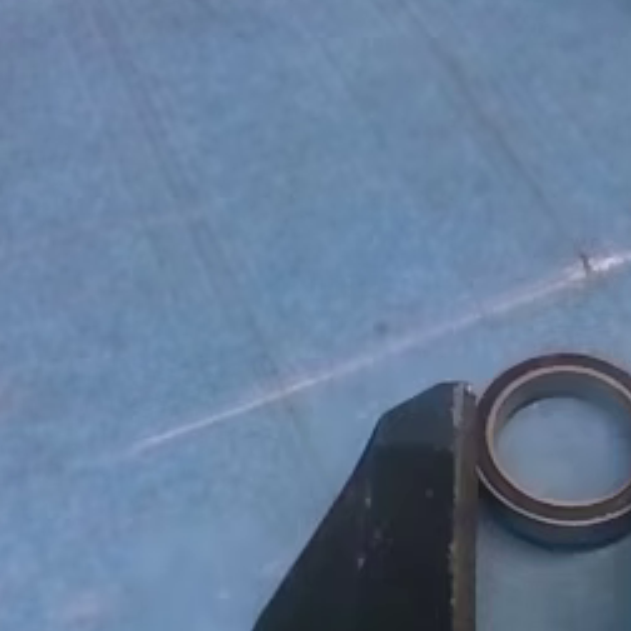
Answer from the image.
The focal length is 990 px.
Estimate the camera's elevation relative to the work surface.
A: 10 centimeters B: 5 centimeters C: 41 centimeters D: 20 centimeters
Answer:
A
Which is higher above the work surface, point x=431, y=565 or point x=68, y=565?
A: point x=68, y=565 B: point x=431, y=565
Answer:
B
